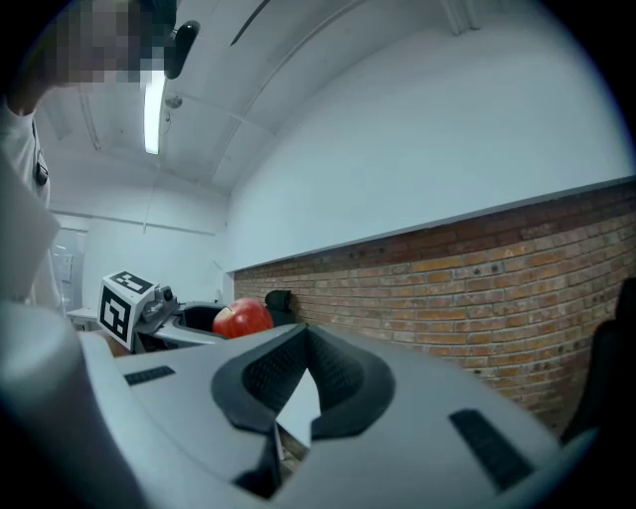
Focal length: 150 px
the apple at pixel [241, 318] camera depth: 16 cm
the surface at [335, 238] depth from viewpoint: 84 cm
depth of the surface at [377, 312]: 76 cm
